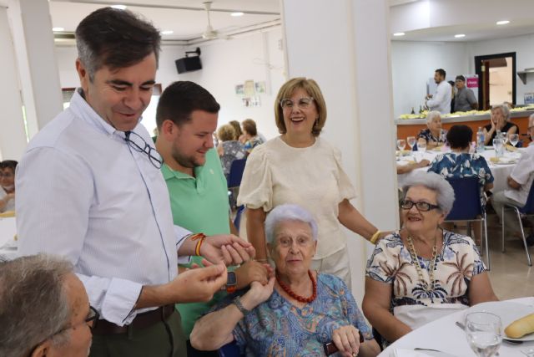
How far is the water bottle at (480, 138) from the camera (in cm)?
631.6
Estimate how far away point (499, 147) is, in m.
5.793
